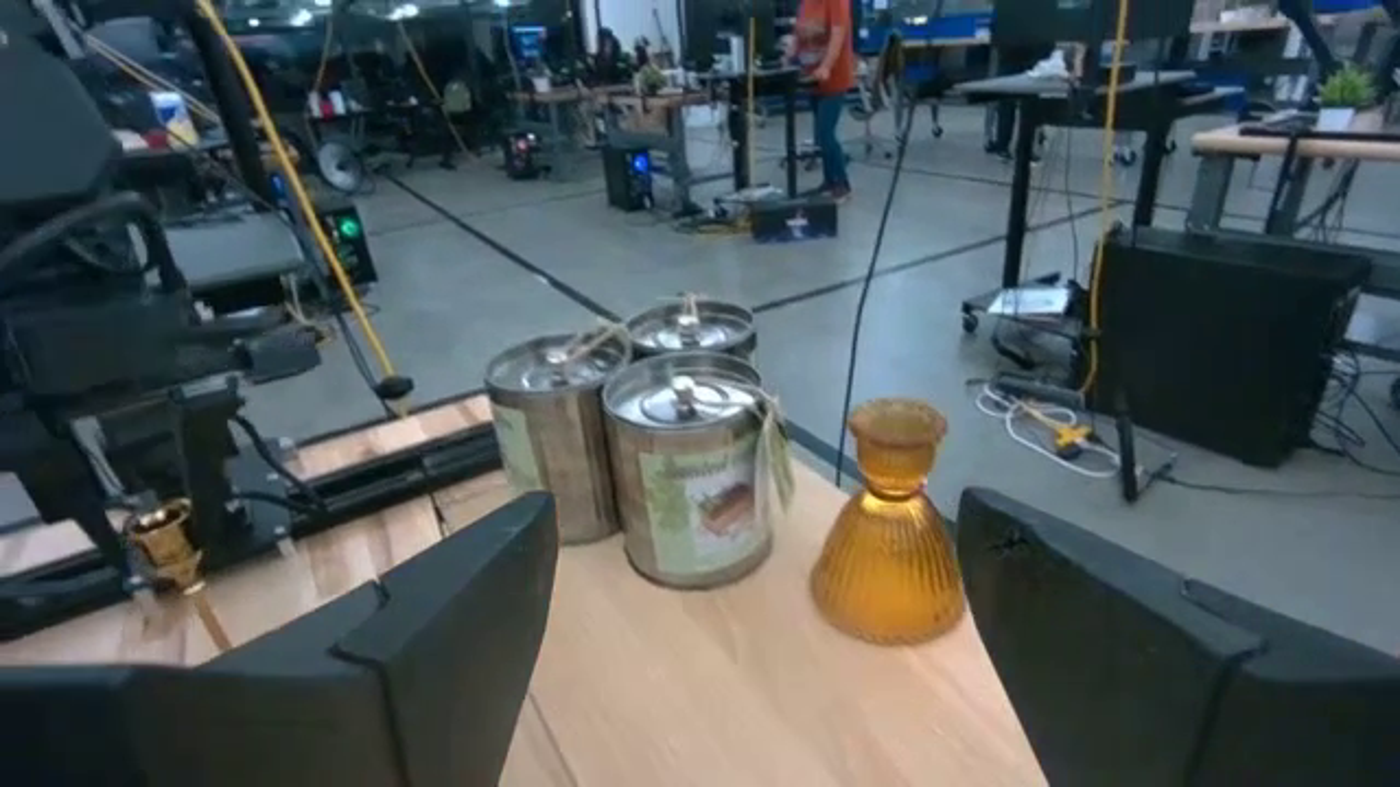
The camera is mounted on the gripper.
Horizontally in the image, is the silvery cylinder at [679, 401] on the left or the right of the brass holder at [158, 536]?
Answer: right
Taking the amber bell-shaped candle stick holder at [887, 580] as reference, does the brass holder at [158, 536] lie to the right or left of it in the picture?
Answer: left
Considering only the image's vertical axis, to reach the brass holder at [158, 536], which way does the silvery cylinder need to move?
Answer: down
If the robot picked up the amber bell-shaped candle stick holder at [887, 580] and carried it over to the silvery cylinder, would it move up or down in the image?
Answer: up
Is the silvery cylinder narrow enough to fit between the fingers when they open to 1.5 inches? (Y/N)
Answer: N
